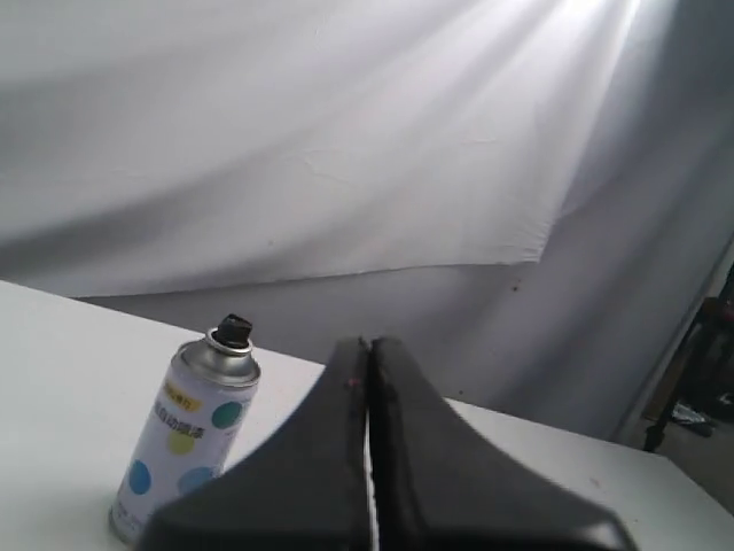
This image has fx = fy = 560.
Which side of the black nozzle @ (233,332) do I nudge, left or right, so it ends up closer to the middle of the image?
Left

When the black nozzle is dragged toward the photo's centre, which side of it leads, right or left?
Right

